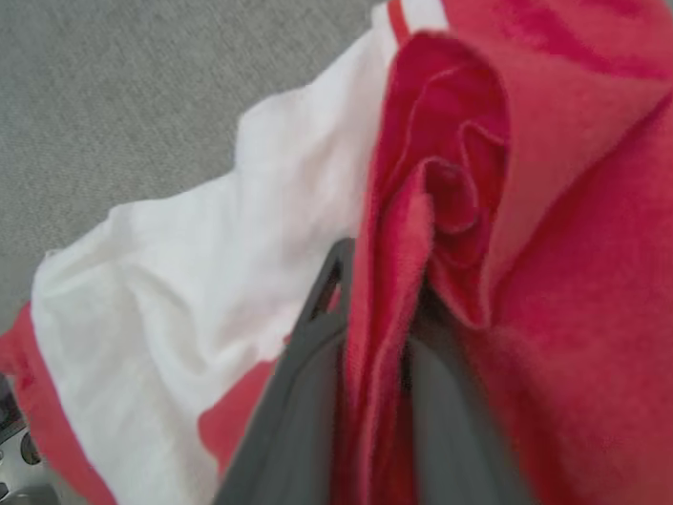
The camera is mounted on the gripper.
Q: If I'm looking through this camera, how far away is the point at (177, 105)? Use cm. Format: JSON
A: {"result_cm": 13.4}
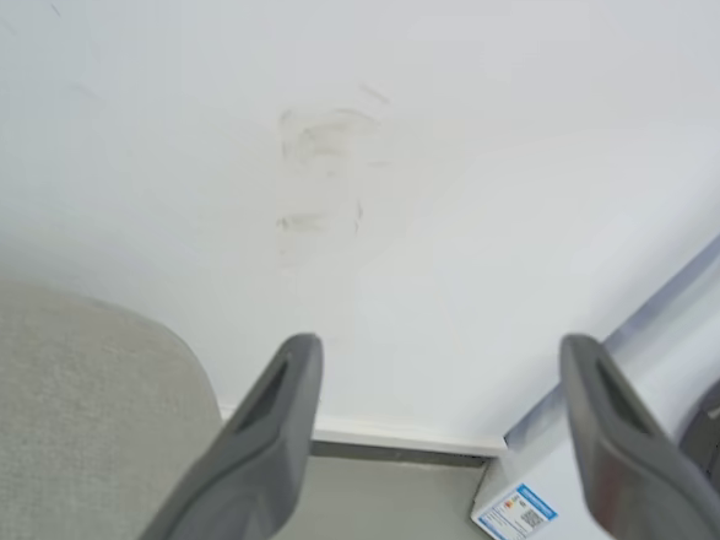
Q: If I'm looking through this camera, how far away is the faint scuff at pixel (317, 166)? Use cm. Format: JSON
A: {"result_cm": 56.5}
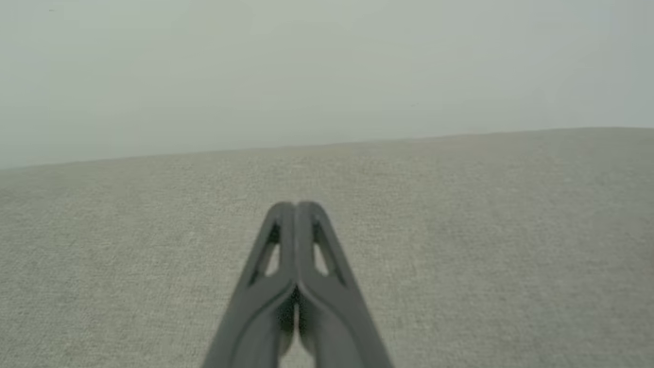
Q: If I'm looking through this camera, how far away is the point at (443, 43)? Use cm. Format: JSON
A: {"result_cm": 61.7}
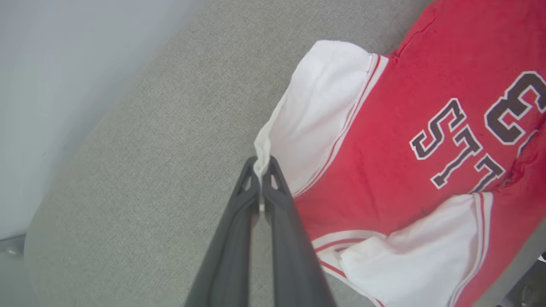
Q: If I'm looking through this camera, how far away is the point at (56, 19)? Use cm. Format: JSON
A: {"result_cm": 29.1}
